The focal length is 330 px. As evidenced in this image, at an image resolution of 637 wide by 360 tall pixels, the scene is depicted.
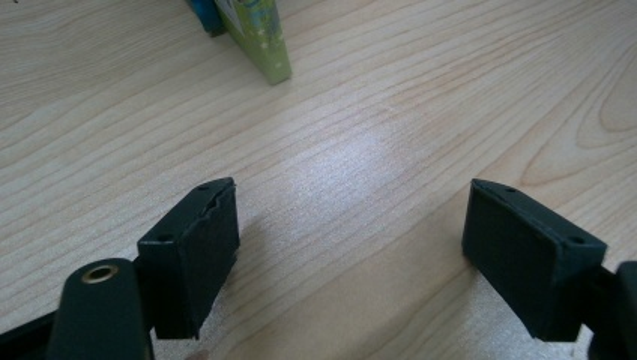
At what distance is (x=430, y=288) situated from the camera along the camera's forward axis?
0.317 feet

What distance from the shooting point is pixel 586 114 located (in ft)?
0.423

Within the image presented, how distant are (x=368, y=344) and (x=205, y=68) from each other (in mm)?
125

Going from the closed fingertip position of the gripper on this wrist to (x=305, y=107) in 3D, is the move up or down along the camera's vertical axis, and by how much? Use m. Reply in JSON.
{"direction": "up", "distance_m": 0.037}

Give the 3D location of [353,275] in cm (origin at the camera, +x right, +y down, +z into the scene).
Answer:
(1.0, 2.9, 9.9)

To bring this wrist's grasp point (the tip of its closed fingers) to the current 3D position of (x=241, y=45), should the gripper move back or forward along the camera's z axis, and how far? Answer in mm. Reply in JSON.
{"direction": "forward", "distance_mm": 28}

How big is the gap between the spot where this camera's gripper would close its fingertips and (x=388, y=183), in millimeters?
16

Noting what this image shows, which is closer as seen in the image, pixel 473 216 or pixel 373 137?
pixel 473 216

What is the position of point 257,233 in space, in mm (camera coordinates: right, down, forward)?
(-20, 17, 105)

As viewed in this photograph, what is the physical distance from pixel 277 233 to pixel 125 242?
4.9 centimetres

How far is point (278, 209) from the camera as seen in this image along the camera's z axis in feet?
0.359

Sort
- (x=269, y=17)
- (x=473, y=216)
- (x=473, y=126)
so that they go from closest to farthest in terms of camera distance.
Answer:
(x=473, y=216), (x=269, y=17), (x=473, y=126)

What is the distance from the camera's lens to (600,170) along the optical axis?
4.59 inches

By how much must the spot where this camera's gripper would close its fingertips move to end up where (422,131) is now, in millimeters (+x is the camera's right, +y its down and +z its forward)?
(30, -26, 11)

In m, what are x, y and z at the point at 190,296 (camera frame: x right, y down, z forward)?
(-0.026, 0.023, 0.065)

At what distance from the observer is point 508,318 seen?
0.304 ft

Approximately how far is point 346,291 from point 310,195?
0.110ft

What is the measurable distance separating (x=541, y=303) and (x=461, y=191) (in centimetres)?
5.4

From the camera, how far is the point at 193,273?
0.066 metres

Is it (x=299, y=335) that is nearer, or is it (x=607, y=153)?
(x=299, y=335)

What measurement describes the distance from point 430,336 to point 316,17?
144 mm

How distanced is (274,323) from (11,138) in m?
0.123

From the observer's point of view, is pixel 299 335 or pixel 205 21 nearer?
pixel 299 335

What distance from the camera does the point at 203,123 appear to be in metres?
0.127

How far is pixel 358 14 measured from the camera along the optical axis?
0.522 ft

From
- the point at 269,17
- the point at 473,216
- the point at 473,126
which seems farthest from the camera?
the point at 473,126

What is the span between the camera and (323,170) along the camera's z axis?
4.59 inches
